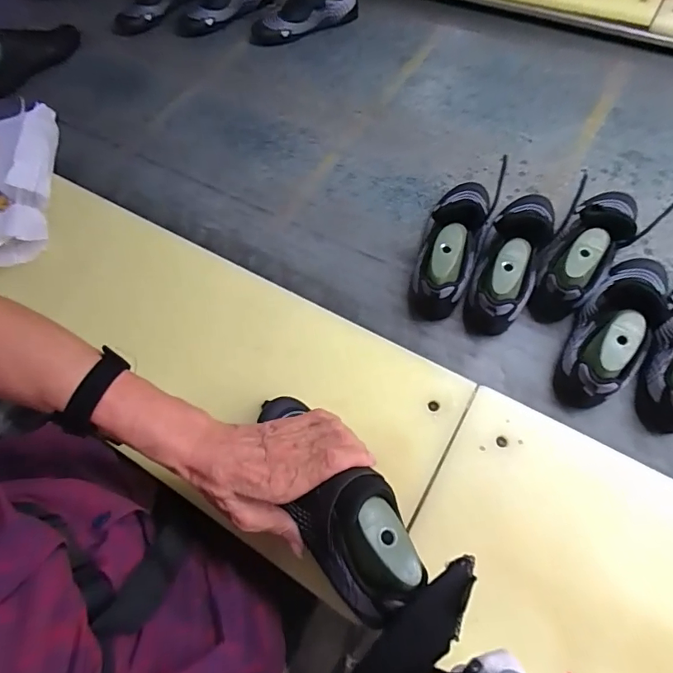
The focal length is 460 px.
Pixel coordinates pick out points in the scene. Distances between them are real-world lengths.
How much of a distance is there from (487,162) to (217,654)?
73.4 centimetres

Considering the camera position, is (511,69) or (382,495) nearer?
(382,495)

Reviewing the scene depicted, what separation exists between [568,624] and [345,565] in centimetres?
22.1

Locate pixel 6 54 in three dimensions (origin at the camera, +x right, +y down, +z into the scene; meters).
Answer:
(-0.677, -0.579, 0.932)

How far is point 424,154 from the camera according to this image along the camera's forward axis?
76.6 centimetres

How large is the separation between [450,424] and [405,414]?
0.161ft

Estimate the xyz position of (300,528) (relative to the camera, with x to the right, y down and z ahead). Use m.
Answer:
(-0.031, 0.171, 0.421)

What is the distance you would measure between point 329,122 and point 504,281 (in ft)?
1.55

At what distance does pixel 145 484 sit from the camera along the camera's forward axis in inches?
19.70

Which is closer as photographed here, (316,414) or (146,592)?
(146,592)

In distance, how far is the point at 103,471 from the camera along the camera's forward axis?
503 mm

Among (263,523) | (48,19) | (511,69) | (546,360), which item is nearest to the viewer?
(263,523)

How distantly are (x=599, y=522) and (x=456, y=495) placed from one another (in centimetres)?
13.6

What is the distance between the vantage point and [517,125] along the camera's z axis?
791 mm

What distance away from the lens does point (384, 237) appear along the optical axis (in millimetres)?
692

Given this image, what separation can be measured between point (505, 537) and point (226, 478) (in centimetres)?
28.2

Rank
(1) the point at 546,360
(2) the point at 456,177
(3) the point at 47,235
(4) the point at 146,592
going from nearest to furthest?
1. (4) the point at 146,592
2. (1) the point at 546,360
3. (3) the point at 47,235
4. (2) the point at 456,177

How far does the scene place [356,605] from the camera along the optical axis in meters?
0.39

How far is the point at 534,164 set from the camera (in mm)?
734

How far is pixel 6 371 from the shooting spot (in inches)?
14.17

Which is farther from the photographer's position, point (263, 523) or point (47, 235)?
point (47, 235)

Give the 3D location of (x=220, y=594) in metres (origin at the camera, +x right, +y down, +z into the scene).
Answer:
(-0.107, 0.239, 0.442)

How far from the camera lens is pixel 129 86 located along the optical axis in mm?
946
